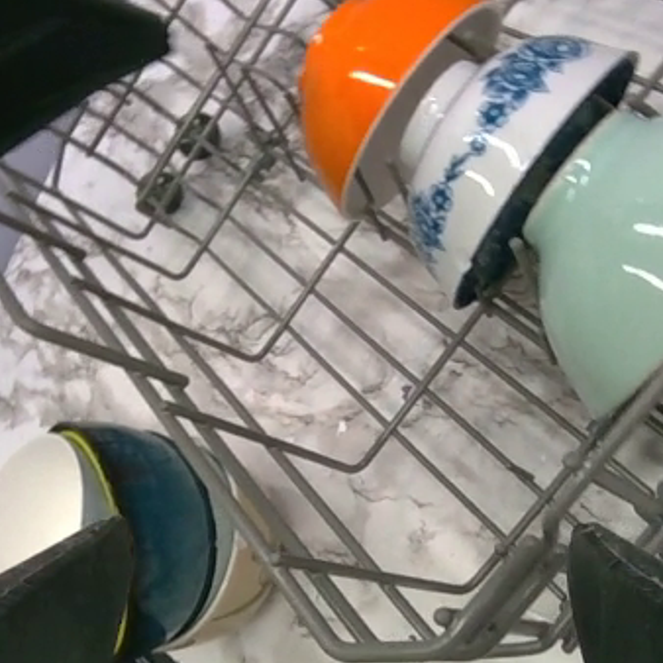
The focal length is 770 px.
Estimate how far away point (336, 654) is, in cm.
21.9
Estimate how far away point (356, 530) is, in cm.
42.4
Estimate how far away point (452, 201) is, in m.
0.279
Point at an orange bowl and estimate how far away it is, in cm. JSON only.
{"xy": [379, 51], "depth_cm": 31.7}
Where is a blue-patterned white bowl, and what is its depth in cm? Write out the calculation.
Position in the image: (497, 126)
Edge pixels: (421, 255), (563, 36)
Apparent size = sqrt((563 - 421)^2 + (255 - 36)^2) = 261 px
True size ≈ 9.3 cm
Depth = focal length * true size / apparent size = 770 * 9.3 / 261 = 27.4 cm
